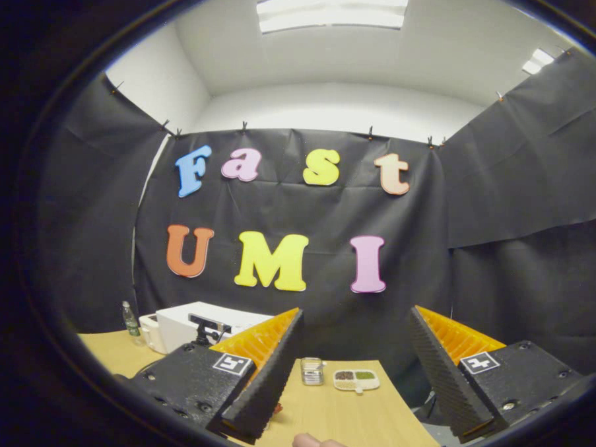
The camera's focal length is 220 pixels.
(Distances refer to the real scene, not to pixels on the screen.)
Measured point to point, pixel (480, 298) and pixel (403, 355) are 54.1 centimetres apart.
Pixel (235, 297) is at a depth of 97.6 centimetres.
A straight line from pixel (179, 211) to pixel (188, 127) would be 136.3 centimetres long.
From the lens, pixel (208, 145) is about 120.7 centimetres away.
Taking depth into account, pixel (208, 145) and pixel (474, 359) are 147.8 centimetres apart.
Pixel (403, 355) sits 81.5 centimetres from the camera.
